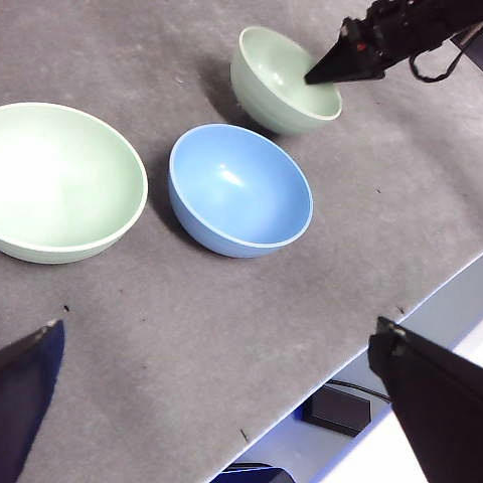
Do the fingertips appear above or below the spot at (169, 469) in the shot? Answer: above
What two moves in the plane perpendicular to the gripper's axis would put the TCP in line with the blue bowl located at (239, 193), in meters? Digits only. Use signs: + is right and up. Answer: [0.020, -0.043]
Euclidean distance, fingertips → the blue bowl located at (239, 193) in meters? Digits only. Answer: 0.334
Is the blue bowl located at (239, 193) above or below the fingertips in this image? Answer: above
